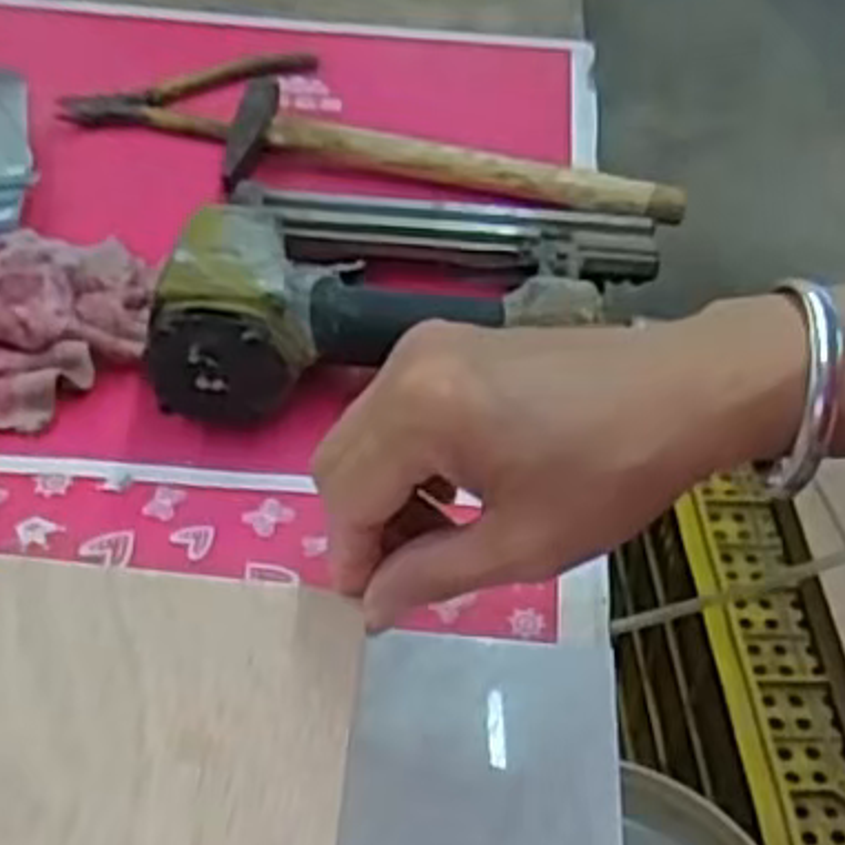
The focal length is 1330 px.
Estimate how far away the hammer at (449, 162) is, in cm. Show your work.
Edge pixels: (225, 150), (681, 191)
Physical size parallel to the image plane ≈ 24.5 cm
Size in the image = √((681 − 225)² + (191 − 150)²) = 458 px
Distance = focal length × physical size ÷ size in the image = 1330 × 24.5 ÷ 458 = 71.1 cm
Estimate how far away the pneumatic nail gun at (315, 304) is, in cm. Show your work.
Edge pixels: (147, 381), (648, 223)
Physical size parallel to the image plane ≈ 24.2 cm
Size in the image = √((648 − 147)² + (381 − 223)²) = 525 px
Distance = focal length × physical size ÷ size in the image = 1330 × 24.2 ÷ 525 = 61.3 cm
